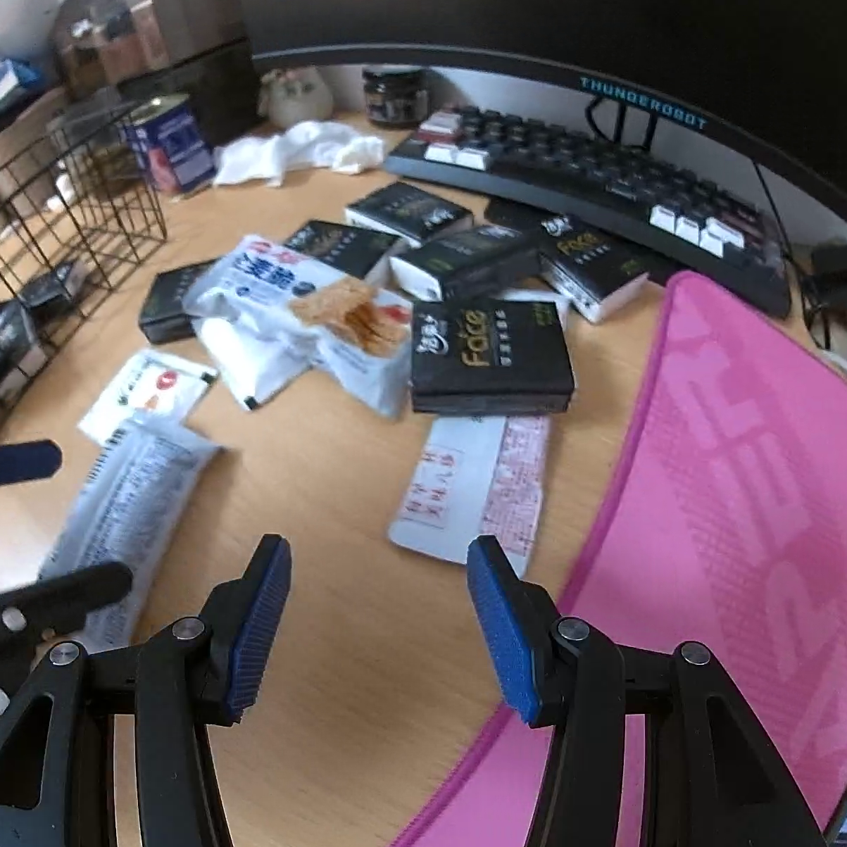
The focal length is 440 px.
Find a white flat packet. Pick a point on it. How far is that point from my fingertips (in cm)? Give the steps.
Where the fingertips would meet: pixel (378, 553), depth: about 12.9 cm
White flat packet: pixel (472, 499), depth: about 15.4 cm
Forward = object depth - fingertip depth = 15.4 - 12.9 = 2.5 cm
Right of the fingertips: about 3.4 cm
Down from the fingertips: about -1.2 cm
Distance = sqrt(forward^2 + right^2 + down^2) = sqrt(2.5^2 + 3.4^2 + (-1.2)^2) = 4.4 cm
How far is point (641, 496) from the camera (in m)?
0.150
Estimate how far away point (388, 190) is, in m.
0.242
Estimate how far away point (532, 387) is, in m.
0.147
